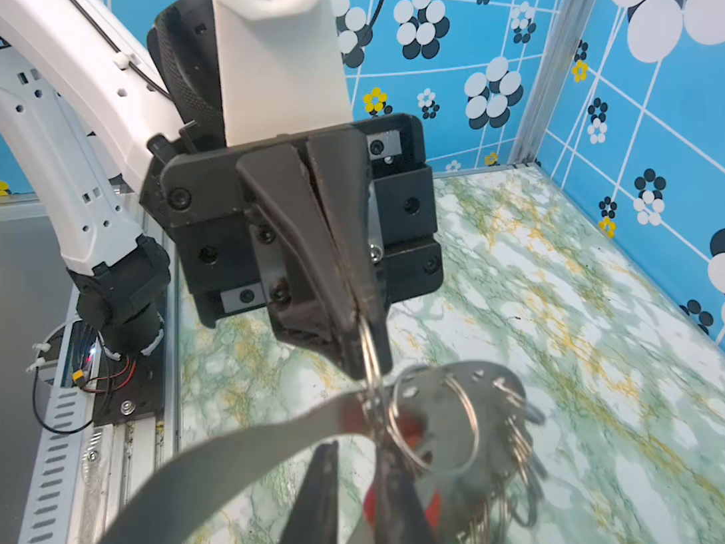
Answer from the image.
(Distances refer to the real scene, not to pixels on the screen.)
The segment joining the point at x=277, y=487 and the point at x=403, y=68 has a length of 63.1cm.
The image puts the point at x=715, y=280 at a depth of 67.1cm.
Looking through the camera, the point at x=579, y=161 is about 85.8cm away.
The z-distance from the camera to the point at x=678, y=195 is 69.6cm.
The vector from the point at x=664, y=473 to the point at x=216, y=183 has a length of 58.0cm.
